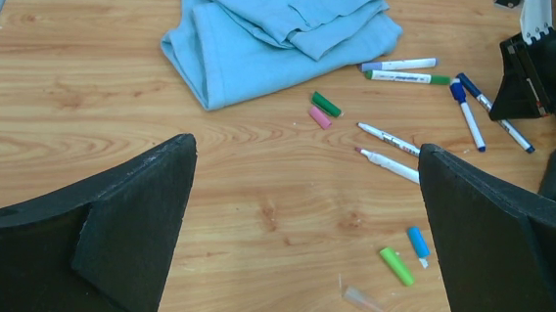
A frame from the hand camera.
How far ahead, along the approach direction, is the pink cap seen at (317, 115) from the gripper fingers, in centimetres?
20.5 cm
Tool tip moves 40 cm along its heading. Still short of the white marker seen at (456, 89) afterwards? Reply YES or NO.
NO
What is the separation between the fingertips and the green cap seen at (390, 255), in centimetres?
28.5 cm
How far does the pink cap seen at (317, 115) sit to either side of the jaws, in centimetres?
right by 0.9 cm
Should the end effector go left or right so it's aligned with the white marker seen at (456, 89)?
right
